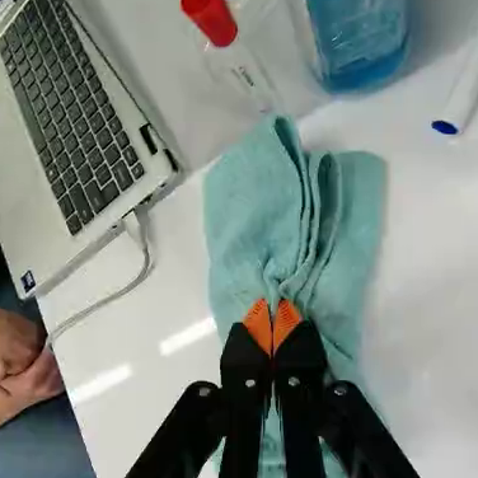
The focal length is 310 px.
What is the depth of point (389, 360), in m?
0.203
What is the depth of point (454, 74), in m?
0.197
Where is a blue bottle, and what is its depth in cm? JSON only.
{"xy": [359, 20], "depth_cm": 15.7}
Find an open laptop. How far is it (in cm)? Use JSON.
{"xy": [68, 109], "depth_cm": 30.1}
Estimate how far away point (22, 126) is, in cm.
32.5
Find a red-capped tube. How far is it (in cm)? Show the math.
Position in the image: (209, 12)
Opposite edges: (189, 20), (227, 0)
Apparent span = sqrt((227 - 189)**2 + (20 - 0)**2) = 43 px
Physical span ~ 1.9 cm
Depth = focal length * physical span / apparent span = 310 * 1.9 / 43 = 13.7 cm
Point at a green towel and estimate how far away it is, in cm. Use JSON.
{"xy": [238, 223], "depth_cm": 19.1}
